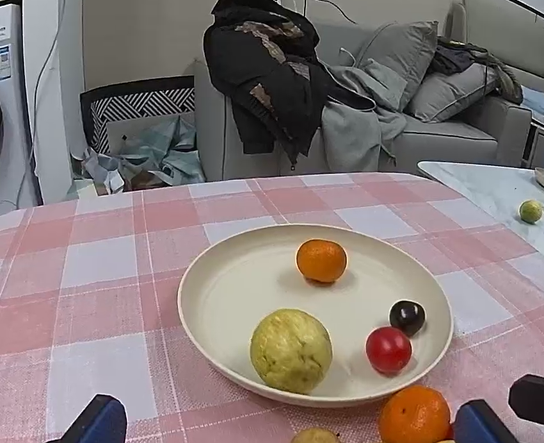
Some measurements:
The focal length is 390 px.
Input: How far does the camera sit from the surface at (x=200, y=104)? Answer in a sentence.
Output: In camera coordinates, the surface at (x=200, y=104) has a depth of 1.586 metres.
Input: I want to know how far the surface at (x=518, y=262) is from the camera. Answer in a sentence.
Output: Seen from the camera, the surface at (x=518, y=262) lies at a depth of 0.376 metres.
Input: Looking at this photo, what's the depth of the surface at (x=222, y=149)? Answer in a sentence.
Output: The range from the camera to the surface at (x=222, y=149) is 1.196 metres.
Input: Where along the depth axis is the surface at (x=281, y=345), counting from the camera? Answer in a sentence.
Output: The distance between the lens and the surface at (x=281, y=345) is 0.196 metres.
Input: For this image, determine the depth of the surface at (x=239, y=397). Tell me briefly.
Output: The scene depth at the surface at (x=239, y=397) is 0.216 metres.
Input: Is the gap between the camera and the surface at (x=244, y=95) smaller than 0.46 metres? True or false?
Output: False.
